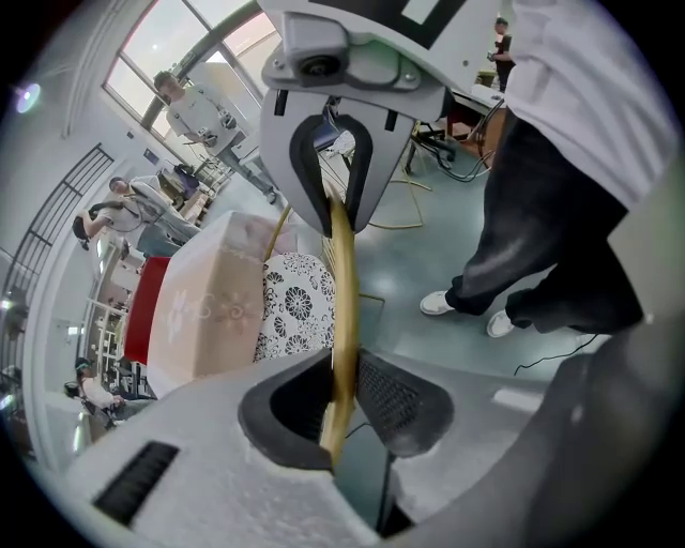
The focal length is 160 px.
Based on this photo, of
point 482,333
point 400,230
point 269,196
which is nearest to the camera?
point 482,333

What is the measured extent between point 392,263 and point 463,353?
59.0 cm

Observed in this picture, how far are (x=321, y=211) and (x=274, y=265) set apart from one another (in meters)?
0.385

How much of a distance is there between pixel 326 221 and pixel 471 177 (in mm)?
1397

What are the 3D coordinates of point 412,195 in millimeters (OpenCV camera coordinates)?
(492, -530, 1021)

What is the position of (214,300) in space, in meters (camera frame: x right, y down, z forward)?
(-0.298, 0.069, 0.316)

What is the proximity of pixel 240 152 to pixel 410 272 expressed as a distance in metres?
1.152

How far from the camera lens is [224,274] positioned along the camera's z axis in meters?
0.354

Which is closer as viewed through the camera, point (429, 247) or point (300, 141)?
point (300, 141)

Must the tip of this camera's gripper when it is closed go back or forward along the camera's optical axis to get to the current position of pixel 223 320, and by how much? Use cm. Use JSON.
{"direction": "forward", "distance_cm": 21.6}

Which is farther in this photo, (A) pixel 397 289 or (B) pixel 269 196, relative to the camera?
(B) pixel 269 196

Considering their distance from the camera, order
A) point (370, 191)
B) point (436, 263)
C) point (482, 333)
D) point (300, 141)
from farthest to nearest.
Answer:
point (436, 263), point (482, 333), point (370, 191), point (300, 141)

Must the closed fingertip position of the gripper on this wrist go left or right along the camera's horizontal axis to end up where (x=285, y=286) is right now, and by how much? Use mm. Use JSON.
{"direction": "left", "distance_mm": 166}

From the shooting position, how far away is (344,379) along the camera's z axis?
0.327 ft

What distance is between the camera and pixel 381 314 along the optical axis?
32.17 inches

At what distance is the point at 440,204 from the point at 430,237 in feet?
0.876

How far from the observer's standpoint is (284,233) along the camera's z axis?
1.822 feet

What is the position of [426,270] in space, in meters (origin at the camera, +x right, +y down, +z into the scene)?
(0.450, -0.003, 0.807)

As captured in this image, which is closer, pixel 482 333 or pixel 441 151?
pixel 482 333

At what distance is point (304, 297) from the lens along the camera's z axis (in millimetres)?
409

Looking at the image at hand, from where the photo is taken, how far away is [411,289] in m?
0.804

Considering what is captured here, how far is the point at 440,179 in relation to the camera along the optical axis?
0.984 meters

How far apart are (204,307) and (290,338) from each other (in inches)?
8.56

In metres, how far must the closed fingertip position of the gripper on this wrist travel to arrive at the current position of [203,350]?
0.360

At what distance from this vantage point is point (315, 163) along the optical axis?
0.380 feet

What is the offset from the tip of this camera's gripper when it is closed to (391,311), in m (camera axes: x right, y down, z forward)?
(0.245, 0.161, 0.693)

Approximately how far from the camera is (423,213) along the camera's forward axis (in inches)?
36.86
